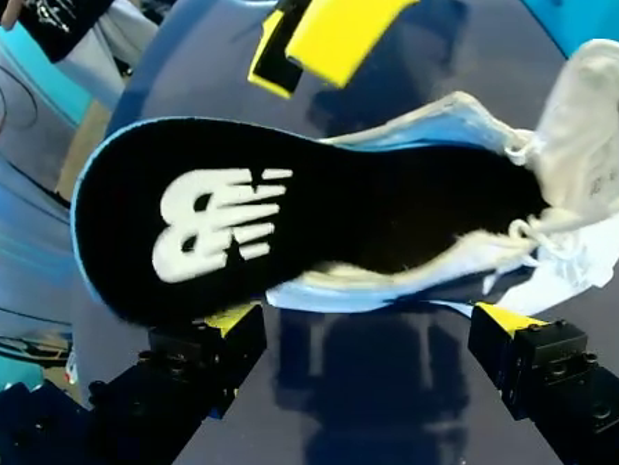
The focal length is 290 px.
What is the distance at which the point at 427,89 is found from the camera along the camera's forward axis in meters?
0.24

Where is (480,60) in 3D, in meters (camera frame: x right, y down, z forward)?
(0.180, -0.188, 0.235)

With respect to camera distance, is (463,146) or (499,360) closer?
(499,360)

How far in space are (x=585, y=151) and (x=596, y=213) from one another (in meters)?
0.03

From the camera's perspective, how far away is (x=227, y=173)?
0.09 metres

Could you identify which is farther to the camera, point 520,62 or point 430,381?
point 520,62

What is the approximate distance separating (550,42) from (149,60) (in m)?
0.60

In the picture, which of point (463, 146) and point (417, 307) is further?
point (417, 307)

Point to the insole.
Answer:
(322, 209)

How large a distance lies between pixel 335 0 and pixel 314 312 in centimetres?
18.6

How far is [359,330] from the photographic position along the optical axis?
0.19m

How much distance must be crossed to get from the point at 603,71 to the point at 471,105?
60 mm

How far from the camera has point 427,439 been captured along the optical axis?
0.524 feet

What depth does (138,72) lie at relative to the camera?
1.159ft

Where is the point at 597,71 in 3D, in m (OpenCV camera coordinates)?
(0.100, -0.056, 0.052)

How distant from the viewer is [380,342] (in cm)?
18.9

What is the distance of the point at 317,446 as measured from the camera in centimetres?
17.6

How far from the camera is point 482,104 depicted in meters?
0.22
